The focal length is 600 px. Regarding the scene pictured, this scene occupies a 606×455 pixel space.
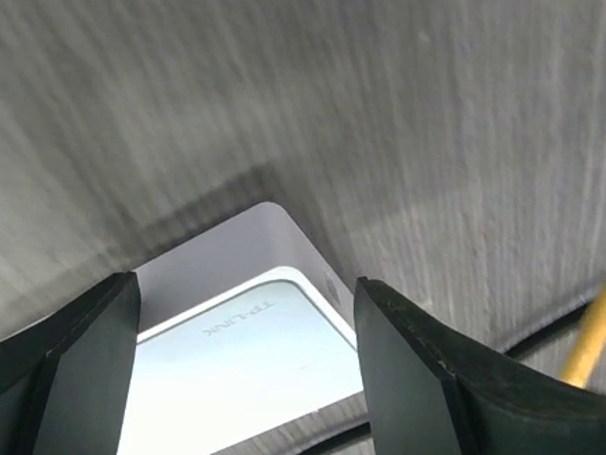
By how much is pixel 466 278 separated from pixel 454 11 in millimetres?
94

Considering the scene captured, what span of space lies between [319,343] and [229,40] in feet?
0.275

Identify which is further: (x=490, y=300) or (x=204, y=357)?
(x=490, y=300)

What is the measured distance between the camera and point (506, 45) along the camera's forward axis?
5.30 inches

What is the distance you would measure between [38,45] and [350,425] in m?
0.199

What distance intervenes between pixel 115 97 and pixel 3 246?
5.2 cm

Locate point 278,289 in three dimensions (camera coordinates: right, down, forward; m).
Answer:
(-0.006, 0.015, 0.143)

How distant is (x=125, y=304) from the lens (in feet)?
0.429

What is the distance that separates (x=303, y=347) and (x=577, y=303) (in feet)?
0.369

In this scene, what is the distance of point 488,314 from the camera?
213 millimetres

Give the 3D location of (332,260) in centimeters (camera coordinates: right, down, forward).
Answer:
(0.8, 0.9, 17.4)

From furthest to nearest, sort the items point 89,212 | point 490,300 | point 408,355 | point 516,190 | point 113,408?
point 490,300 → point 516,190 → point 89,212 → point 113,408 → point 408,355

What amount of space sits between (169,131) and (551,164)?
10.2 cm

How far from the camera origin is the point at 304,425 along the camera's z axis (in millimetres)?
246

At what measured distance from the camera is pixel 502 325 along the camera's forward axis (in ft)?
0.722

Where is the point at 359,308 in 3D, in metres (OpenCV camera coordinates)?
(0.013, 0.019, 0.141)

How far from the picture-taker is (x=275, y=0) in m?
0.115

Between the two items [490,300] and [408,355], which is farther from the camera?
[490,300]

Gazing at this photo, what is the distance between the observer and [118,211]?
0.144 metres

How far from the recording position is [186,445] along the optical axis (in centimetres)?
18.9

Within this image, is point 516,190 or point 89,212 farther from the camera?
point 516,190

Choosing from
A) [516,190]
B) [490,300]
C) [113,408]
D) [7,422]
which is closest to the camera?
[7,422]

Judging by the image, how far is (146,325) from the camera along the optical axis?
14.5 cm
